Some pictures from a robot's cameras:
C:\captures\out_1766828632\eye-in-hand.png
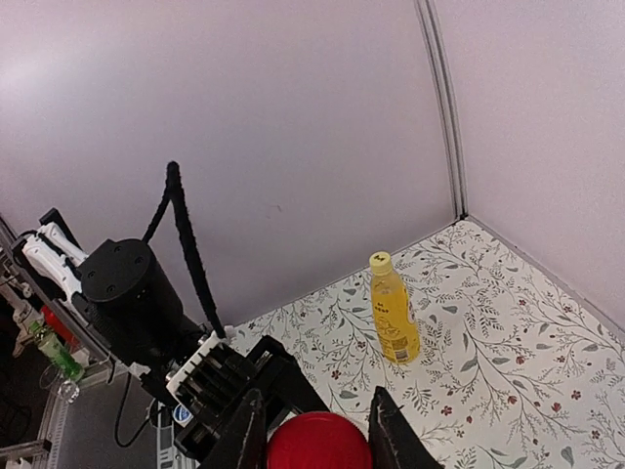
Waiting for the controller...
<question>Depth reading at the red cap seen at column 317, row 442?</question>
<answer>Around 7.9 cm</answer>
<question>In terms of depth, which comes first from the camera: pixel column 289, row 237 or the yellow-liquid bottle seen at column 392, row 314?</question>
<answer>The yellow-liquid bottle seen at column 392, row 314</answer>
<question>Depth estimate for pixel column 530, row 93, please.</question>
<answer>Around 44.8 cm</answer>
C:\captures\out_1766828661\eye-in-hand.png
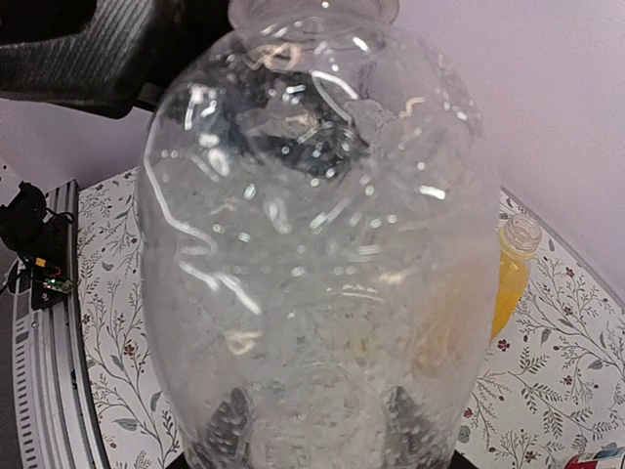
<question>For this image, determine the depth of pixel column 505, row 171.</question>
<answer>Around 53.7 cm</answer>
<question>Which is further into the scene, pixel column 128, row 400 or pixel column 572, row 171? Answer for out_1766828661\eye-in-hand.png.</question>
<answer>Pixel column 572, row 171</answer>
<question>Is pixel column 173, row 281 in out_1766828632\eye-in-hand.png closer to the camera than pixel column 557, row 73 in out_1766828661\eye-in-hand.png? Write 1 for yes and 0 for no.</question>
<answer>0</answer>
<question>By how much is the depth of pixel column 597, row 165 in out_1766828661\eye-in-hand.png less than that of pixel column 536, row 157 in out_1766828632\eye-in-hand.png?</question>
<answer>13.8 cm</answer>
